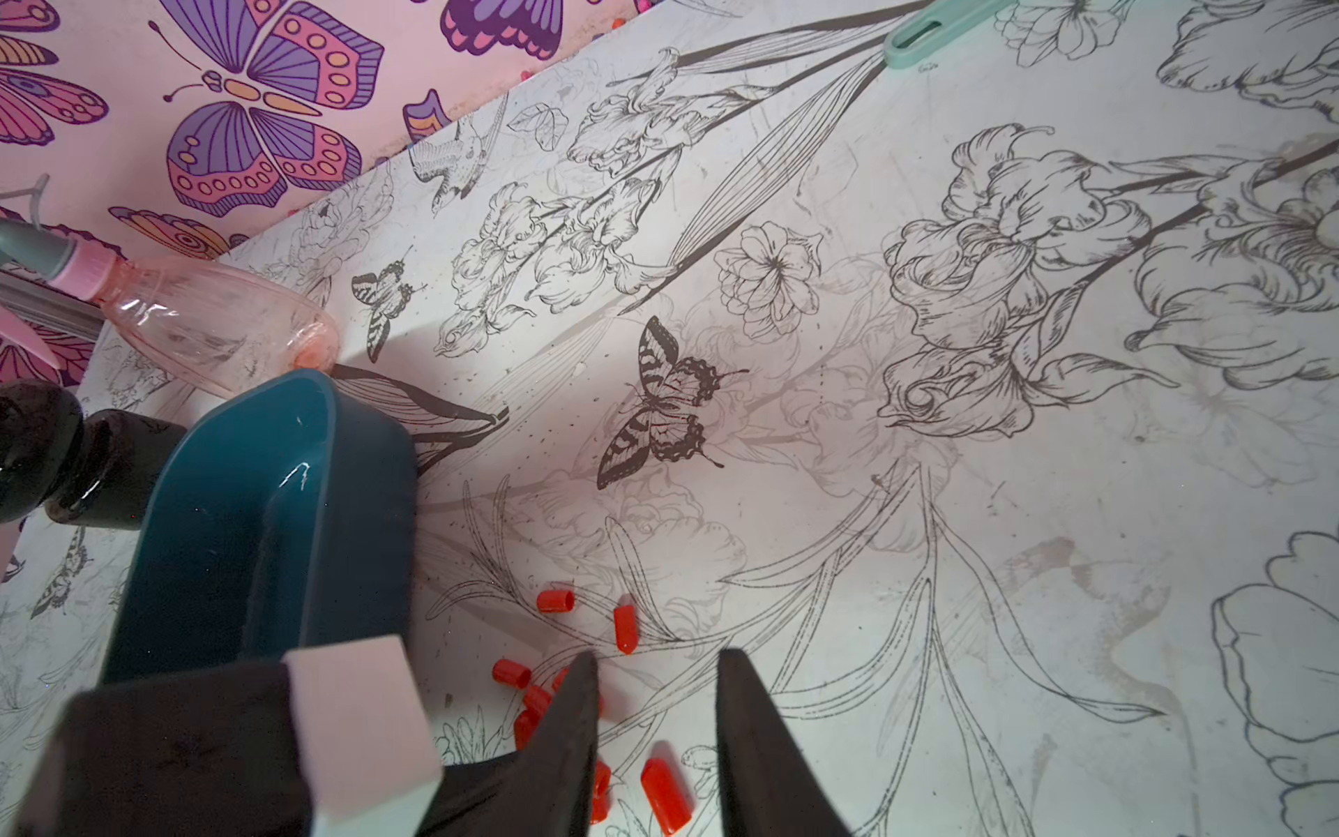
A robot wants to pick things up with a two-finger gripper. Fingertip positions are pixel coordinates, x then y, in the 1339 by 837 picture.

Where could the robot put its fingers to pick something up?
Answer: [[600, 638], [663, 620]]

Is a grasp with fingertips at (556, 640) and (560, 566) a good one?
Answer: Yes

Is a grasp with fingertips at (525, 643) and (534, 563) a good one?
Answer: No

